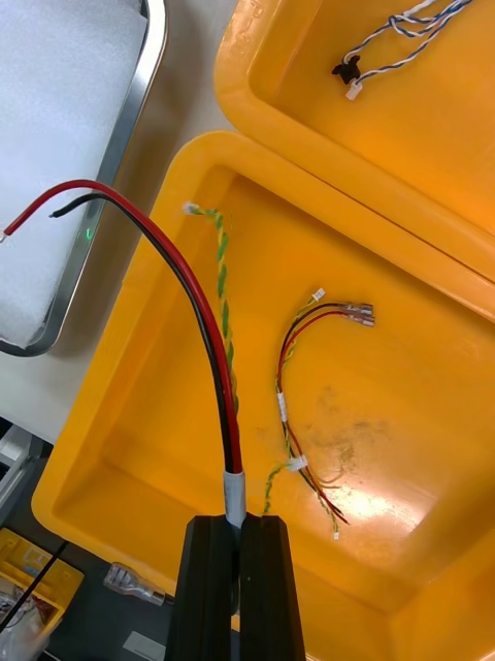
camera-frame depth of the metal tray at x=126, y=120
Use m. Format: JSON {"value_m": 0.22}
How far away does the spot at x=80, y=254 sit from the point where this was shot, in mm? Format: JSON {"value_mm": 251}
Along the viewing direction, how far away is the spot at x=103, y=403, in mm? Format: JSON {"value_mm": 257}
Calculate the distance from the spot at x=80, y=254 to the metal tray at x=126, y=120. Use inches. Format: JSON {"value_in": 3}
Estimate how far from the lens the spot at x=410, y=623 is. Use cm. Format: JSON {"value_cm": 34}
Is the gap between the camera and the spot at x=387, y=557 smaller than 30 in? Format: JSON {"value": true}
